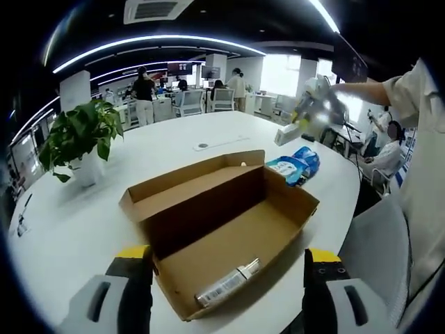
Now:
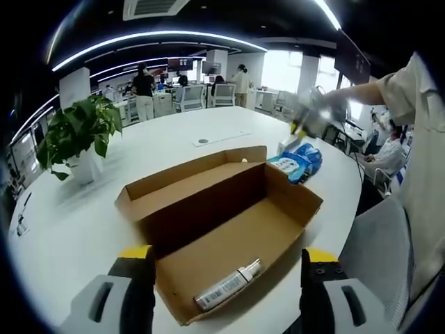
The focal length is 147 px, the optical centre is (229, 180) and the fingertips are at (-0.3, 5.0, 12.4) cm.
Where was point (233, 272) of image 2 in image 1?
[233, 271]
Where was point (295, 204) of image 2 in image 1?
[292, 205]
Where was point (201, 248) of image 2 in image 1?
[203, 248]
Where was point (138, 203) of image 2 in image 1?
[140, 205]
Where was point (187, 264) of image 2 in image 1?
[189, 264]
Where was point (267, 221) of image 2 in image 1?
[265, 222]
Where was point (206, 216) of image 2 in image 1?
[207, 217]
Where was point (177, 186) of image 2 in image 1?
[178, 189]
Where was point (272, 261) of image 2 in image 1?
[269, 260]
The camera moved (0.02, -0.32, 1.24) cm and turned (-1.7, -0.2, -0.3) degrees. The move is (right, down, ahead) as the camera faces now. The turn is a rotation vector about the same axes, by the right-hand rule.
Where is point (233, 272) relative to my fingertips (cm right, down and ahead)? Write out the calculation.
Same point in image 1: (233, 271)
Lens distortion: too large to triangulate
Estimated depth ~ 19.0 cm
Right of the camera ~ 0.6 cm
Down from the camera ~ 13.7 cm
From the fingertips = (right, down, depth) - fingertips = (0.6, 13.7, 19.0) - (-0.3, 5.0, 12.4) = (0.9, 8.7, 6.6) cm
Between the fingers? no
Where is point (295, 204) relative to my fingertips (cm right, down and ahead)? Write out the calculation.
Same point in image 1: (292, 205)
Lens distortion: small
Corrected for the turn = (292, 205) rotated by (1.7, 0.2, 0.3) degrees = (292, 201)
Shift in x = 292 - 295 = -3 px, too small to triangulate
Estimated depth ~ 28.8 cm
Right of the camera ~ 14.0 cm
Down from the camera ~ 4.9 cm
From the fingertips = (right, down, depth) - fingertips = (14.0, 4.9, 28.8) - (-0.3, 5.0, 12.4) = (14.3, -0.1, 16.4) cm
Between the fingers? no
